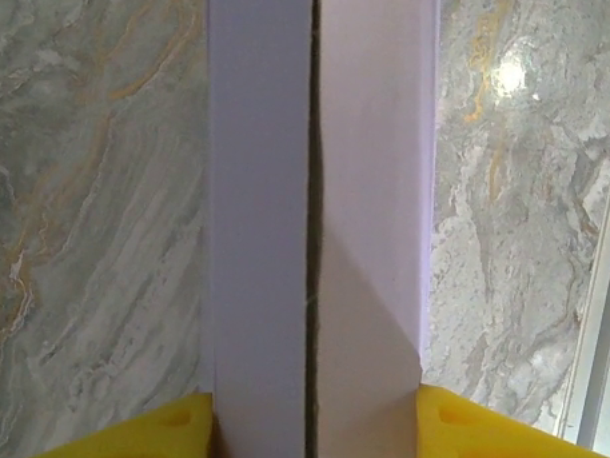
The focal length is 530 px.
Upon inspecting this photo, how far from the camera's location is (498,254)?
0.824 ft

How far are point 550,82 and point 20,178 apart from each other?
0.805 ft

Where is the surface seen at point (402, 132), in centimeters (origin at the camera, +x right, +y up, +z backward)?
(1.5, 1.5, -8.0)

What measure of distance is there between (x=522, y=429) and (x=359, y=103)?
5.2 centimetres

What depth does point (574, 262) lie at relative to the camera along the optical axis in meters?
0.26

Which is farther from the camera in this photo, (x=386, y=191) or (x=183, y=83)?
(x=183, y=83)

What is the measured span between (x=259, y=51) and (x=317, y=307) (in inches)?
1.43

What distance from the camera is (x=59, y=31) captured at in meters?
0.21

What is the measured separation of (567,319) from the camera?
0.851 feet

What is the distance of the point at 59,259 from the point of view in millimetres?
209

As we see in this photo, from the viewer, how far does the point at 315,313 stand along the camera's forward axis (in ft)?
0.24

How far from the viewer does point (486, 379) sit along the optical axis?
250 millimetres

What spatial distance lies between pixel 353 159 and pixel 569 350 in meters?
0.23

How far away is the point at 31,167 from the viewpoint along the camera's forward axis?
207 millimetres

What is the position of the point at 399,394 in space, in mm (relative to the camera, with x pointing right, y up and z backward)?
(15, -26, -83)

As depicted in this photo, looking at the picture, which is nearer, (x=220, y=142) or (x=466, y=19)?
(x=220, y=142)

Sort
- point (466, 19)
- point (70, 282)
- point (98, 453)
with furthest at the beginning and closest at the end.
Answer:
point (466, 19) → point (70, 282) → point (98, 453)

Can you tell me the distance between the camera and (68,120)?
210 mm

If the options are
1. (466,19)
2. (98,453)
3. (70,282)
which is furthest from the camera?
(466,19)

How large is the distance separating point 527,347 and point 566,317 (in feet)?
0.09

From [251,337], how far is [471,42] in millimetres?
220

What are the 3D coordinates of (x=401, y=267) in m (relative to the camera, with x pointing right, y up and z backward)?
(0.015, -0.006, -0.082)

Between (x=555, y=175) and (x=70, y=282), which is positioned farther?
(x=555, y=175)
